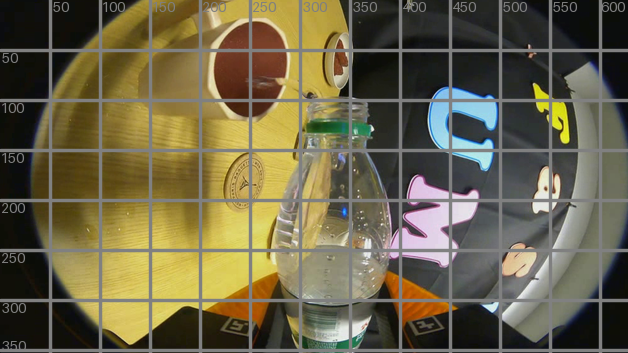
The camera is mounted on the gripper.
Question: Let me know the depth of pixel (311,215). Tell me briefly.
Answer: Estimated at 3.5 inches.

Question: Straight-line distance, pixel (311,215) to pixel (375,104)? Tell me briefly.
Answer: Looks like 27.5 inches.

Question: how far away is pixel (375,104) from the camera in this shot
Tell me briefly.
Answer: 26.6 inches from the camera.

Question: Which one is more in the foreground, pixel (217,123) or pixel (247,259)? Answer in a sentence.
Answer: Pixel (217,123) is the nearer one.

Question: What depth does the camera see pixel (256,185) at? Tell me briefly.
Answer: About 13.4 inches from the camera.

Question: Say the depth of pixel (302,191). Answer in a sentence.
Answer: It's 3.6 inches away.

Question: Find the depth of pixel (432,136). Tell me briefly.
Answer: 24.0 inches.

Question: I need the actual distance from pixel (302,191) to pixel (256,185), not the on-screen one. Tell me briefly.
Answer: 10.4 inches or so.

